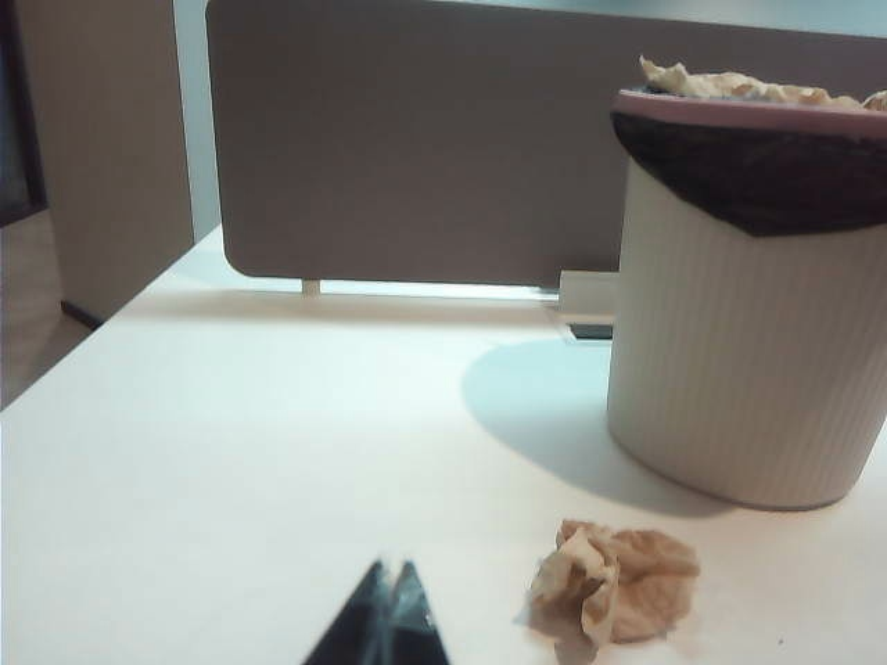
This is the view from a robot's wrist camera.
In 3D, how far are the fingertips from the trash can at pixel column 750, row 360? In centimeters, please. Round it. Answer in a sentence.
The trash can at pixel column 750, row 360 lies roughly 36 centimeters from the fingertips.

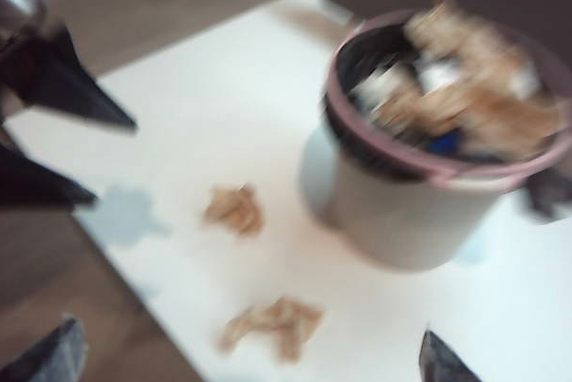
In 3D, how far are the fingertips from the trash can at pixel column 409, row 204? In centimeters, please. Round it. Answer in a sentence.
The trash can at pixel column 409, row 204 lies roughly 38 centimeters from the fingertips.

